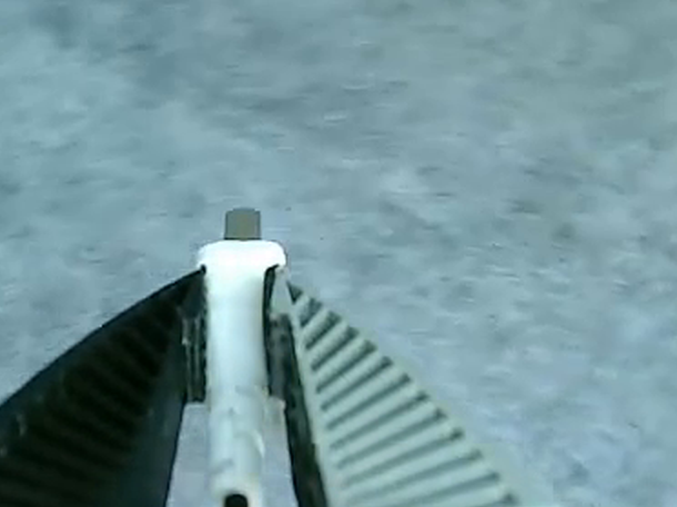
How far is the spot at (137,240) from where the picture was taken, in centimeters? roughly 18.2 centimeters
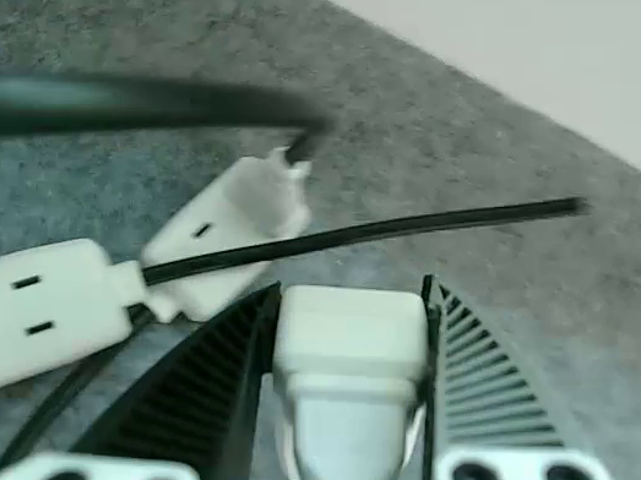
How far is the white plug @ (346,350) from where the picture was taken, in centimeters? roughly 10.8 centimeters
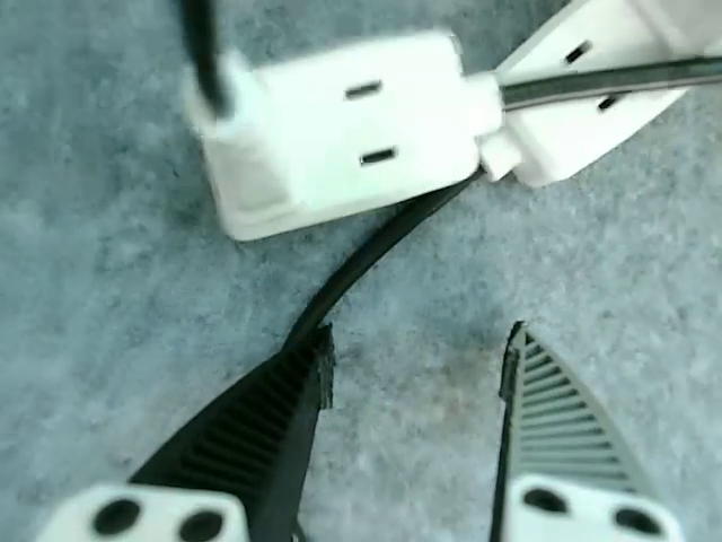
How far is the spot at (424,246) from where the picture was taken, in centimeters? roughly 12.2 centimeters
